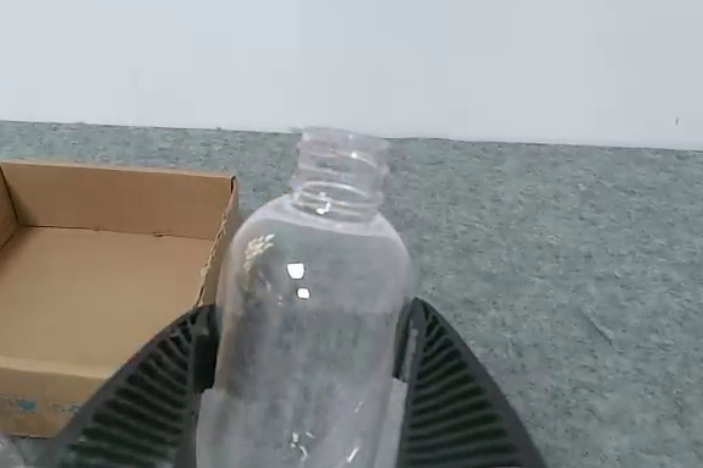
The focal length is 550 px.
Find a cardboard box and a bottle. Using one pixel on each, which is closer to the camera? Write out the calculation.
Cardboard box: pixel (60, 264), depth ≈ 35.6 cm
Bottle: pixel (316, 274), depth ≈ 12.3 cm
Comparison: 12.3 < 35.6
Closer: bottle
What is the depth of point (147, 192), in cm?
35.7
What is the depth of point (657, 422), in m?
0.279
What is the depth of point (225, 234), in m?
0.328
